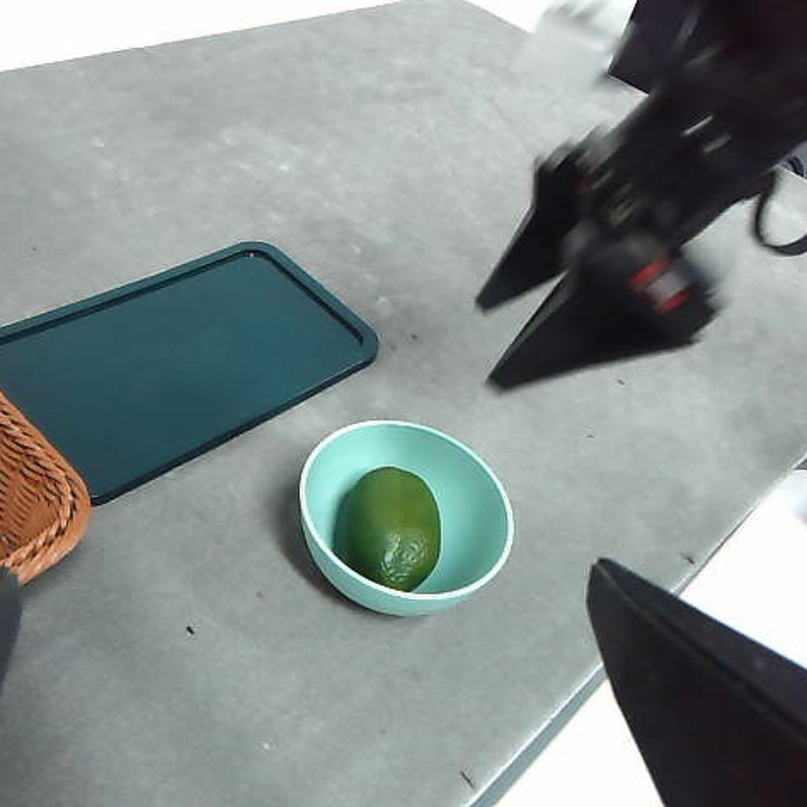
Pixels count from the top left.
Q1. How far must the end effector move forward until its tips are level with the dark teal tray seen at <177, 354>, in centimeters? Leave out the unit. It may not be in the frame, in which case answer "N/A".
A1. 42.4

